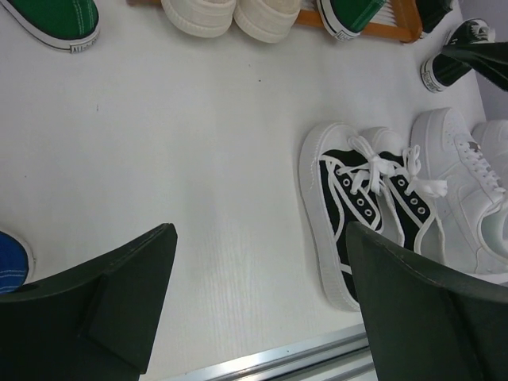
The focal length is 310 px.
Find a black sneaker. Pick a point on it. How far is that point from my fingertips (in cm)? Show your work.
Where the fingertips would meet: pixel (259, 231), depth ≈ 14.9 cm
Black sneaker: pixel (341, 182), depth ≈ 37.6 cm
Ahead = object depth - fingertip depth = 37.6 - 14.9 = 22.7 cm
Right of the fingertips ≈ 10.1 cm
Down from the fingertips ≈ -2.9 cm
Distance = √(ahead² + right² + down²) = √(22.7² + 10.1² + (-2.9)²) = 25.0 cm
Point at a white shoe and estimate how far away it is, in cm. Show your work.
Pixel: (207, 19)
Edge pixels: (170, 19), (232, 19)
Size in pixels = 232 - 170 = 62 px
True size ≈ 6.8 cm
Depth = focal length · true size / size in pixels = 310 · 6.8 / 62 = 34.0 cm
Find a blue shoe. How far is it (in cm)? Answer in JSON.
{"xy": [17, 259], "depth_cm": 23.5}
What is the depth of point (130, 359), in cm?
9.9
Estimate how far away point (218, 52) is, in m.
0.394
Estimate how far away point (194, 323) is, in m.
0.321
